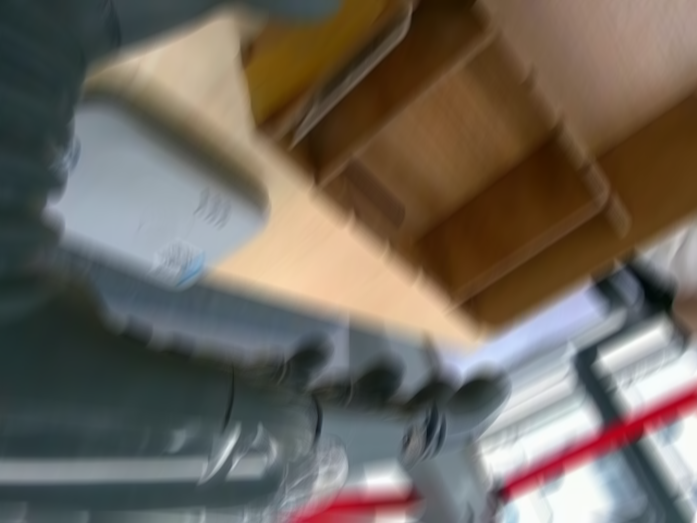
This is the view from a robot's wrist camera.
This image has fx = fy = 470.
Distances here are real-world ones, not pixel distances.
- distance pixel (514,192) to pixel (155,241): 21 cm
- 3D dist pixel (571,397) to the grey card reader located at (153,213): 382 cm
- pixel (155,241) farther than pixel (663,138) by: 6 cm
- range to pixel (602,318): 316 cm
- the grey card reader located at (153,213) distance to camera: 27 cm
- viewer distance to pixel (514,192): 25 cm
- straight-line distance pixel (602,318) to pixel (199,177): 347 cm
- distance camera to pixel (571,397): 346 cm
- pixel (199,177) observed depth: 26 cm
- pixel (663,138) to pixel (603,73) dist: 5 cm
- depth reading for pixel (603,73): 23 cm
